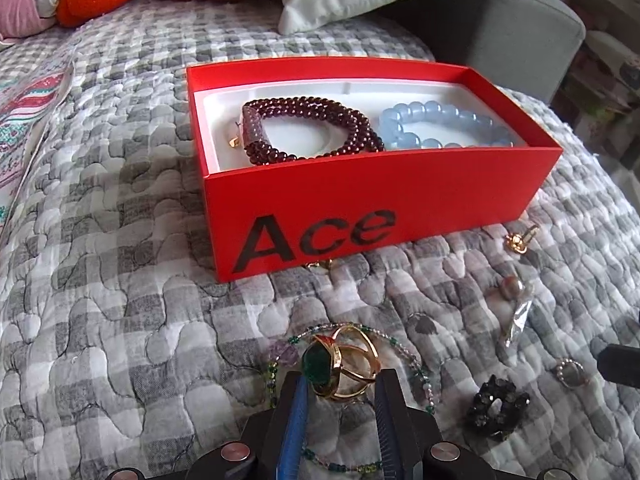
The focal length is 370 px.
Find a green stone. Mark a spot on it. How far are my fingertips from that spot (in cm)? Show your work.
Where the fingertips would meet: pixel (344, 376), depth ≈ 13.1 cm
Green stone: pixel (318, 365), depth ≈ 12.4 cm
Ahead = object depth - fingertip depth = 12.4 - 13.1 = -0.7 cm
Right of the fingertips ≈ -0.9 cm
Down from the fingertips ≈ -0.6 cm
Distance = √(ahead² + right² + down²) = √((-0.7)² + (-0.9)² + (-0.6)²) = 1.3 cm
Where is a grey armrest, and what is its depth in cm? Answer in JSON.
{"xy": [503, 27], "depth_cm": 32.6}
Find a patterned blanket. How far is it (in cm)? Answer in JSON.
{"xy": [115, 354], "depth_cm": 12.0}
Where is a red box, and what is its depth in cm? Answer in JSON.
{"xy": [276, 216], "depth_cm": 13.0}
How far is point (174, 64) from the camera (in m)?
0.291
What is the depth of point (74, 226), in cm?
14.9
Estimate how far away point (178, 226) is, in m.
0.161
